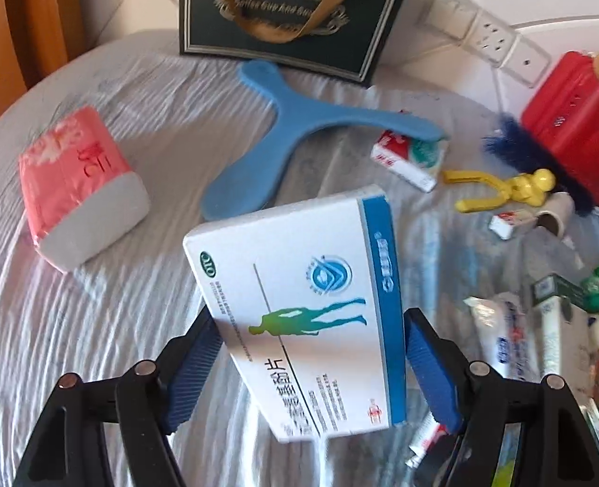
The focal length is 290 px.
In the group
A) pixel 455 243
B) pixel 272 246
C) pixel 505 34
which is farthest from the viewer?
pixel 505 34

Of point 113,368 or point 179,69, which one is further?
point 179,69

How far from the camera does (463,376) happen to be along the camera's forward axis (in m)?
0.068

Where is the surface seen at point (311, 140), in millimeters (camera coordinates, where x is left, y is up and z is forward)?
(-11, 97, 260)

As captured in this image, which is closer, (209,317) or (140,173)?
(209,317)

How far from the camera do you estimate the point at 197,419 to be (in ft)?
0.469

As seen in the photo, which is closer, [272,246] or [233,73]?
[272,246]

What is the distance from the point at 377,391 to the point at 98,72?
1.597ft

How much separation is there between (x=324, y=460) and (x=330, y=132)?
27.6 centimetres

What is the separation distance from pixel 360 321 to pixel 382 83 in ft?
1.277

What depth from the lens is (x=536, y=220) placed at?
0.261 m

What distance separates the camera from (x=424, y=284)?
0.216 meters

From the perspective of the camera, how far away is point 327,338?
10.3 cm

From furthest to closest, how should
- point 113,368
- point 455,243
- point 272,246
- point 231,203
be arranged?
point 455,243 → point 231,203 → point 113,368 → point 272,246

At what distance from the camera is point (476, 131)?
362mm

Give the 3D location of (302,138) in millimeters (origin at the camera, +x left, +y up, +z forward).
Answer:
(-2, 91, 239)

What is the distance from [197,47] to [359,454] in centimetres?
47.3

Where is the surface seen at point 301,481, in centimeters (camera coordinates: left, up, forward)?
(0.0, -14.5, 13.3)

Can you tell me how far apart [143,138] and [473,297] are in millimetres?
332

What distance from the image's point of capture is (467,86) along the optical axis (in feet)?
1.311

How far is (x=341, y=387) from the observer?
109 mm

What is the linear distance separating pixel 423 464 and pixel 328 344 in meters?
0.129

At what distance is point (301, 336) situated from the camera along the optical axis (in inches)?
4.06
